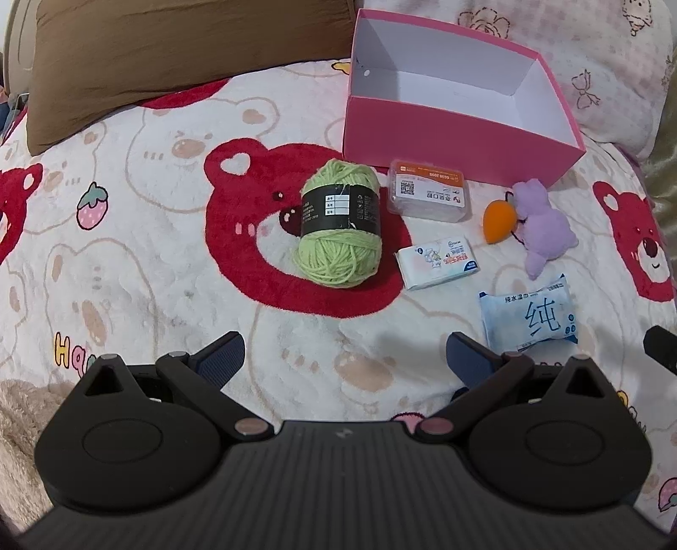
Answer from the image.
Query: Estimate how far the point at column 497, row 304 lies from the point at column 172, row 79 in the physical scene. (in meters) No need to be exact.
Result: 0.53 m
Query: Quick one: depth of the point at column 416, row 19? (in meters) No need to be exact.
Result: 0.33 m
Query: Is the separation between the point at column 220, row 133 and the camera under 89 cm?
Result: Yes
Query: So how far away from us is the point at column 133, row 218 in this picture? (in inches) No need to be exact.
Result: 13 in
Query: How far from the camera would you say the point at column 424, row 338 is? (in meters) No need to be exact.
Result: 0.30 m
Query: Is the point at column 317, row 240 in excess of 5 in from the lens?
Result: Yes
